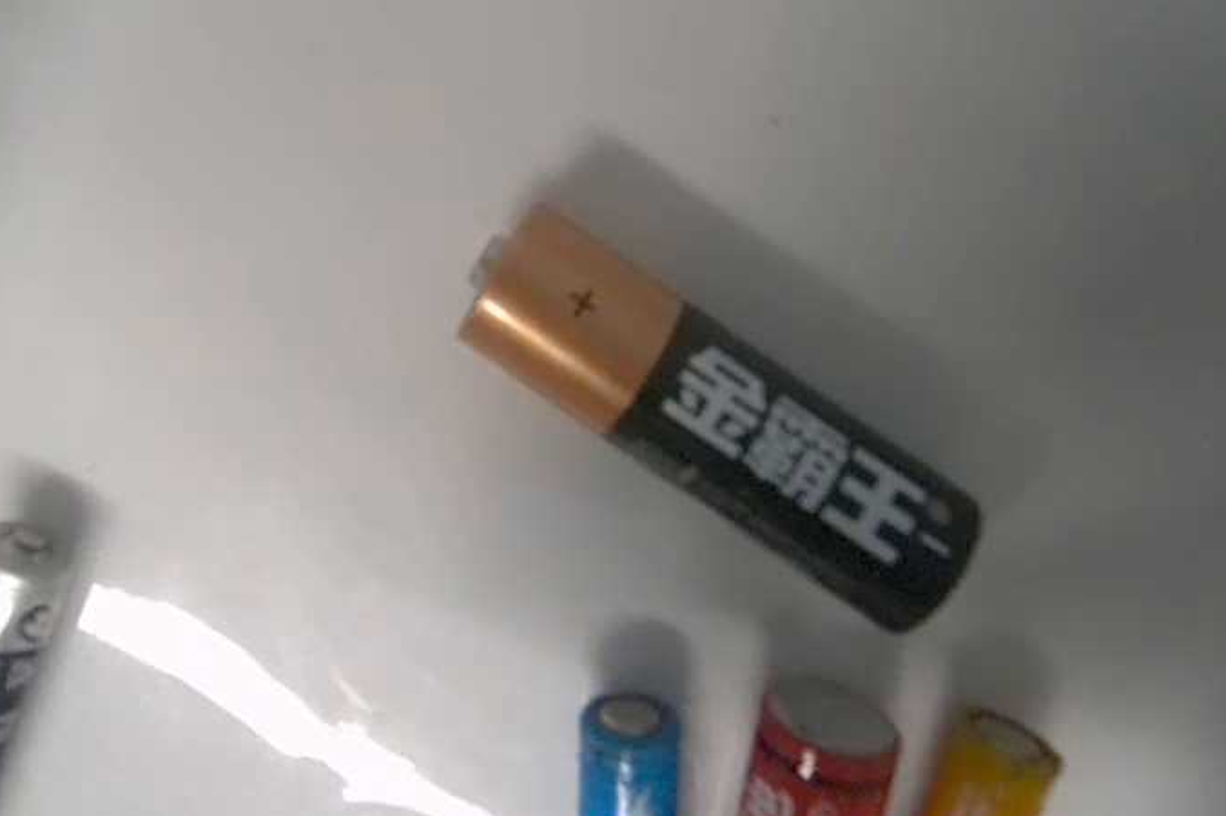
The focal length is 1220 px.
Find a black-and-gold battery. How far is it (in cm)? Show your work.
Location: (608, 343)
Opposite edges: (483, 258), (959, 581)
Apparent size = √((959 - 483)² + (581 - 258)²) = 575 px
True size ≈ 5.0 cm
Distance = focal length × true size / apparent size = 1220 × 5.0 / 575 = 10.6 cm
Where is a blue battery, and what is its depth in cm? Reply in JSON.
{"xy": [632, 775], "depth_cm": 12.3}
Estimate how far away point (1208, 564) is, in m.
0.117
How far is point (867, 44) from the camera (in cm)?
10.9
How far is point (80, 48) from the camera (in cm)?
12.0
